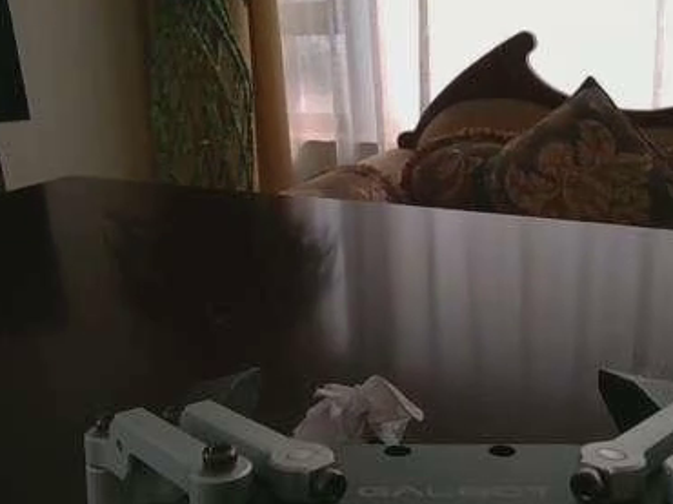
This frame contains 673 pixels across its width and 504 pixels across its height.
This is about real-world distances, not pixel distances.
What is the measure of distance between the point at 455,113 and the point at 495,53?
0.588 feet

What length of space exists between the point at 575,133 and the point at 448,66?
1.095m

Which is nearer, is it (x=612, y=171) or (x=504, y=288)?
(x=504, y=288)

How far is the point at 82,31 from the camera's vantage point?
2.622m

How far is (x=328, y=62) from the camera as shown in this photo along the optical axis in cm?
266.4

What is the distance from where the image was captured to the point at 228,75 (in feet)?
6.795

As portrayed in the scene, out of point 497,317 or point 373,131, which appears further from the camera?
point 373,131

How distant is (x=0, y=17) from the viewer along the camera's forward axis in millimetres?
2116

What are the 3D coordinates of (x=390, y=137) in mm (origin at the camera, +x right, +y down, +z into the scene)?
(196, -417, 2563)

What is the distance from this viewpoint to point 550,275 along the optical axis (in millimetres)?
411

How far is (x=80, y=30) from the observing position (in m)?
2.614

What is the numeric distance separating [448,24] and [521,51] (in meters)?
0.707

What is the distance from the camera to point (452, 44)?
2.353m

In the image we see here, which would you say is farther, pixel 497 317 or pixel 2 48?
pixel 2 48

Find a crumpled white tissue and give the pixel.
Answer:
[355,412]

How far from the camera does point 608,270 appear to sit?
41.0 centimetres

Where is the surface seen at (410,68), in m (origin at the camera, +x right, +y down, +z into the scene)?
(0.260, -0.647, 2.463)

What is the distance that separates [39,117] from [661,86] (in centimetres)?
205.9
